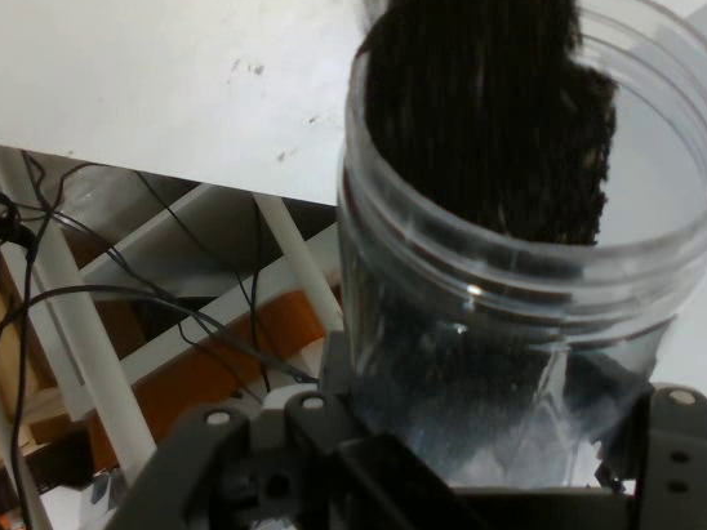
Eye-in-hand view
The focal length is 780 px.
Compare the depth of the spot at pixel [3, 75] and the spot at pixel [249, 326]. Which is farther?
Answer:
spot at pixel [249, 326]
Looking at this photo, is the spot at pixel [32, 450] farther from the camera than the spot at pixel [173, 150]? (yes/no)
Answer:
yes
distance camera the spot at pixel [69, 203]
(Unit: m) Number only.
Answer:
1.63
I need to know if the spot at pixel [52, 88] is closer than 0.2 m to the camera. (yes/no)
Answer:
no
What's the length of the vector from the spot at pixel [3, 75] to the spot at pixel [249, 326]? (Unit: m) Number only.
Answer:
0.92
